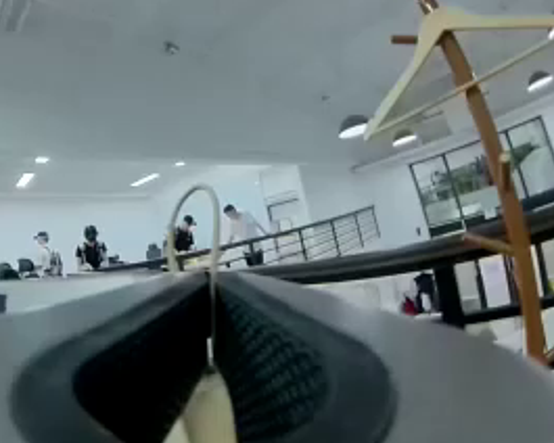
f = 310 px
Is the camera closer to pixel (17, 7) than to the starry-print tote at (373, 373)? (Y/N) can't see any starry-print tote
